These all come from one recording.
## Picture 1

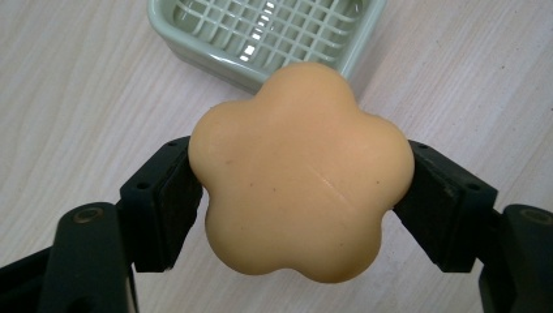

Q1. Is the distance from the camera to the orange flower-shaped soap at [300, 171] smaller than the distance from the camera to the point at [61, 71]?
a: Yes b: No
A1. a

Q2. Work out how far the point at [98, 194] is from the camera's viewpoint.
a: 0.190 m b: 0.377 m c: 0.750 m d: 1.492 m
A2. a

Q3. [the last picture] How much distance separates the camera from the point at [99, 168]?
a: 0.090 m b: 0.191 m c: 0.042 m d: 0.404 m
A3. b

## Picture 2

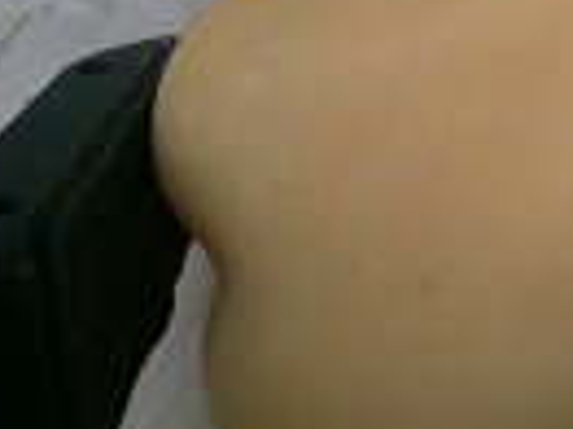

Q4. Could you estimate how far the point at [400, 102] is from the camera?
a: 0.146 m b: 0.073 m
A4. b

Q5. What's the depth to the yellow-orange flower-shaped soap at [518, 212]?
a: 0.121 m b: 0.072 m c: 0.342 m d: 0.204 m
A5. b

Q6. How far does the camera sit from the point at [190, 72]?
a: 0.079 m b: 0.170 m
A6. a

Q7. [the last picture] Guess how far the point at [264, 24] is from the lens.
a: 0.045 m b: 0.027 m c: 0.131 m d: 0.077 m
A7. d

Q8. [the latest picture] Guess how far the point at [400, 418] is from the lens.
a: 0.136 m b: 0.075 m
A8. b

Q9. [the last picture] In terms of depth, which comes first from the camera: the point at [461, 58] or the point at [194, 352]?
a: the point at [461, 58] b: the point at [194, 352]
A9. a

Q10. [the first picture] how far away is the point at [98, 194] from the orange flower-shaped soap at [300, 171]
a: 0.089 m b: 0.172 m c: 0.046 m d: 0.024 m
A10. b

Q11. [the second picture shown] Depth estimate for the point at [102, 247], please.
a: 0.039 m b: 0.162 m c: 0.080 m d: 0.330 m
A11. c

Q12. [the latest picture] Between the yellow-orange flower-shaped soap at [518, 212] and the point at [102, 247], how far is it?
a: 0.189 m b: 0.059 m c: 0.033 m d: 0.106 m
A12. c

